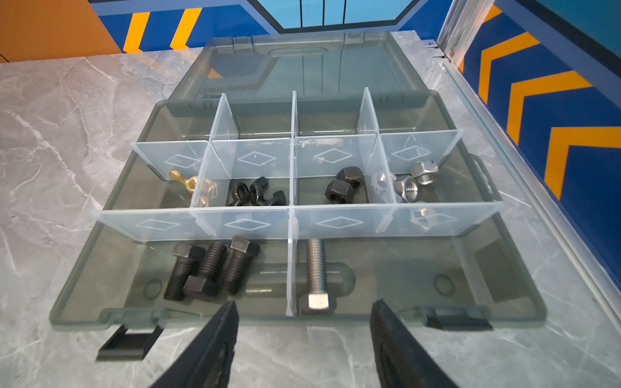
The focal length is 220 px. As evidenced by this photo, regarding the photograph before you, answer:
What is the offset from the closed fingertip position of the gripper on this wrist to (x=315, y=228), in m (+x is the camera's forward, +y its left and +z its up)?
(0.084, -0.008, 0.021)

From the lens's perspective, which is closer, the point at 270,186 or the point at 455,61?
the point at 270,186

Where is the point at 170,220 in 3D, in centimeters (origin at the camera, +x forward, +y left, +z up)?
(16.6, 10.2, -2.2)

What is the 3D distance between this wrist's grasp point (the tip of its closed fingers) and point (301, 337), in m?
0.09

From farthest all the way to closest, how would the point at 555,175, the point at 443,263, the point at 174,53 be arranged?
the point at 174,53, the point at 555,175, the point at 443,263

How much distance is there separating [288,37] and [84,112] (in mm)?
329

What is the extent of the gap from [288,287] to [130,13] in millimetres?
474

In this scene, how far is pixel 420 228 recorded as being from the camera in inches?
7.00

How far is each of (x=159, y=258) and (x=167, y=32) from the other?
37.3 centimetres

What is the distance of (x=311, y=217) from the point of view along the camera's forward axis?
0.16 meters

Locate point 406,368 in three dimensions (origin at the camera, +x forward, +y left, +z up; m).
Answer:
(0.064, -0.030, -0.049)

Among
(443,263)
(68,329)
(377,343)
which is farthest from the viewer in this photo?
(443,263)

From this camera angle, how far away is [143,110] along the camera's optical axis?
307mm

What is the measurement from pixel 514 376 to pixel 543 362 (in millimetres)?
25

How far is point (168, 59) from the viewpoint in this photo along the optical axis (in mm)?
374

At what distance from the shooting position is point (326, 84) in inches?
12.52

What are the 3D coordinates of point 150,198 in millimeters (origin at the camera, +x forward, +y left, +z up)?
(217, 153, -8)

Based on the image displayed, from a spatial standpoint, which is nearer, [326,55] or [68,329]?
[68,329]

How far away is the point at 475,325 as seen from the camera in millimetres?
116

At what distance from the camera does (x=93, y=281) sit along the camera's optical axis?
0.16 metres

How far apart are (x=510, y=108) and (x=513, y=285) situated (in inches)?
11.59

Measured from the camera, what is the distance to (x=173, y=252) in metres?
0.17

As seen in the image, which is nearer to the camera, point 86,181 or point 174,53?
point 86,181

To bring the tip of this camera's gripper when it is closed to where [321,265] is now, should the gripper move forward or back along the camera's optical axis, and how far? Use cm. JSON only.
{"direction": "forward", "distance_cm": 7.7}

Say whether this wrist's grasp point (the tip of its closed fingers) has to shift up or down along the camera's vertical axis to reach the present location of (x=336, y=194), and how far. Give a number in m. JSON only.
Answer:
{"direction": "up", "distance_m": 0.046}

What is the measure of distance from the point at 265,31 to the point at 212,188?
327 mm

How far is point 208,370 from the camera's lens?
0.07 meters
